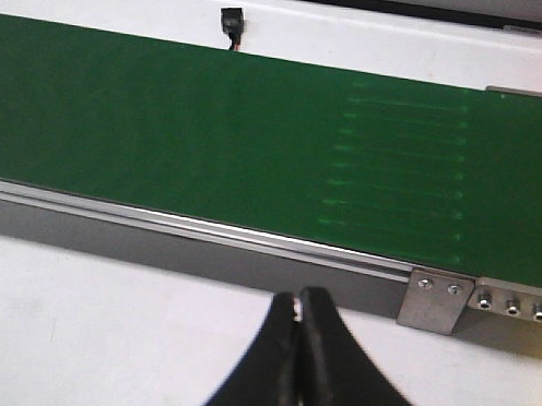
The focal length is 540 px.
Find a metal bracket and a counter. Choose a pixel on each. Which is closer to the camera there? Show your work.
Metal bracket: pixel (436, 299), depth ≈ 30.3 cm
Counter: pixel (114, 331), depth ≈ 34.1 cm
Compare the depths: 30.3 < 34.1
Closer: metal bracket
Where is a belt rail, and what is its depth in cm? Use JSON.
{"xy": [171, 225], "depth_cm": 31.7}
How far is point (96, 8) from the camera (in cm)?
55.0
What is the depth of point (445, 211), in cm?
31.1
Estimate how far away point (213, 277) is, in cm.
35.8
